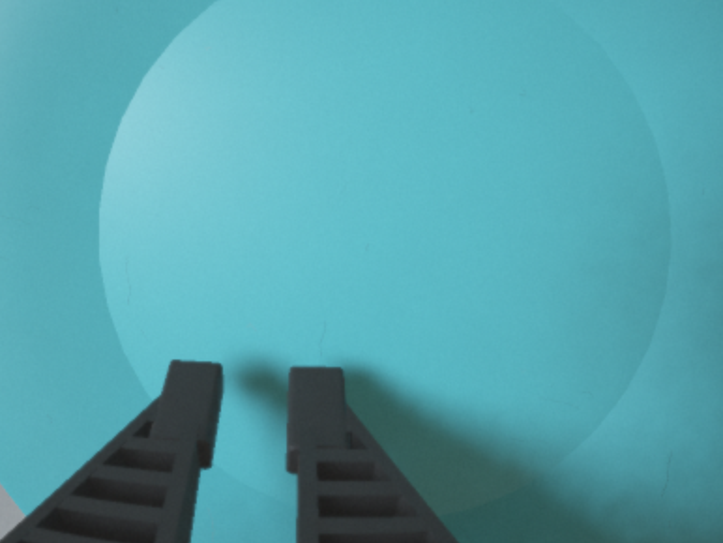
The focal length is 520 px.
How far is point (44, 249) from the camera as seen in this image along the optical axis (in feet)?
0.305

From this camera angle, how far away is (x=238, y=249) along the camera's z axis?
0.095m

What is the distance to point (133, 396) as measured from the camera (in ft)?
0.330

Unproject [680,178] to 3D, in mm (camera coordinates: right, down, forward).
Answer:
(61, -16, 85)

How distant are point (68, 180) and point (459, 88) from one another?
0.078 metres

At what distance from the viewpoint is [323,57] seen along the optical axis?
0.287 feet

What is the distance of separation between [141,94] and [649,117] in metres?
0.098

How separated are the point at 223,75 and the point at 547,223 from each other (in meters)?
0.065

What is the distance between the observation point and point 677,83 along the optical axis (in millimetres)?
80

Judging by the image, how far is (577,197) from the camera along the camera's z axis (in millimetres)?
89

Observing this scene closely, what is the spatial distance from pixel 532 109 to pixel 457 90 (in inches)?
0.55

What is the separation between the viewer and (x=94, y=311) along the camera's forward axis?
3.85 inches

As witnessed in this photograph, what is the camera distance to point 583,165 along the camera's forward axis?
0.088m

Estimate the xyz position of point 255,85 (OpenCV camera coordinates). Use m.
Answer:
(-0.019, -0.034, 0.089)
